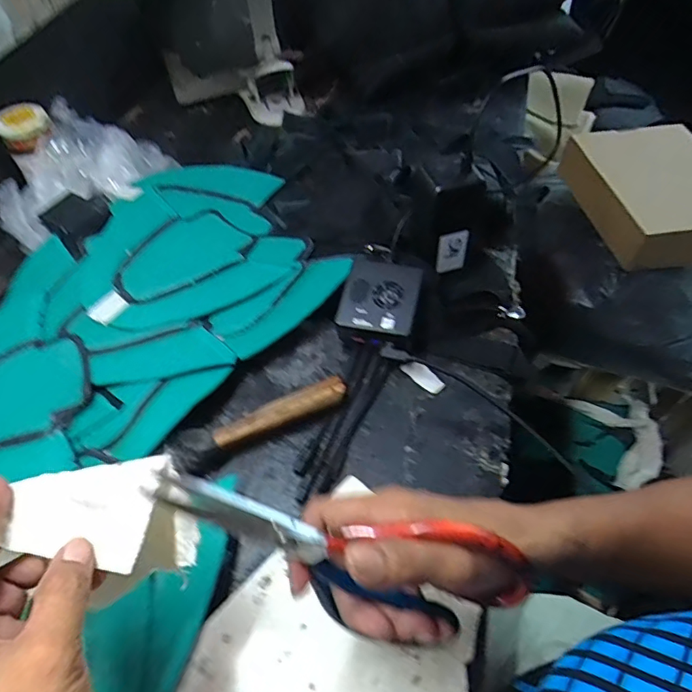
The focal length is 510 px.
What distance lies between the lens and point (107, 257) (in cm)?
55.0

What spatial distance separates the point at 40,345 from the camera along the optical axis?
1.613ft

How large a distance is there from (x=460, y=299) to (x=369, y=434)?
6.99 inches

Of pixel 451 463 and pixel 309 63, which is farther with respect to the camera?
pixel 309 63

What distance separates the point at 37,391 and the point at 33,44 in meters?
0.515

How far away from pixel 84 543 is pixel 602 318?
0.813 metres

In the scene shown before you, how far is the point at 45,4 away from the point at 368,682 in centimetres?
85.7

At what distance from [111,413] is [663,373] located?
2.703ft

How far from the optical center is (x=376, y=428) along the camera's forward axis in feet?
1.543

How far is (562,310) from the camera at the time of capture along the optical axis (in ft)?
2.809

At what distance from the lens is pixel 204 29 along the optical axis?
87.3cm

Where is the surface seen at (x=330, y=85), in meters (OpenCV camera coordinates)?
(-0.027, -0.432, 0.851)

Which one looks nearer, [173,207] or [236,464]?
[236,464]

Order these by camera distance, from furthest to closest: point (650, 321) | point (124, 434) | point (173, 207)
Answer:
1. point (650, 321)
2. point (173, 207)
3. point (124, 434)

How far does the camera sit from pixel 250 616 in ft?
1.175

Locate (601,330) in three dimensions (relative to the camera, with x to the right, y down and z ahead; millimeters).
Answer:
(419, -26, 839)

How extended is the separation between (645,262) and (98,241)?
2.472 feet

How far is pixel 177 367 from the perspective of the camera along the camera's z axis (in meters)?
0.480

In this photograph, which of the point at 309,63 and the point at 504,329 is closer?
the point at 504,329

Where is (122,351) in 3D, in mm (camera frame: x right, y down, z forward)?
(-214, 5, 491)

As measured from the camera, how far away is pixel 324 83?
0.856 meters

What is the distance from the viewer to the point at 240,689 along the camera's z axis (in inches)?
13.12

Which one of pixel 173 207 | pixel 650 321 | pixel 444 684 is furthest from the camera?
pixel 650 321
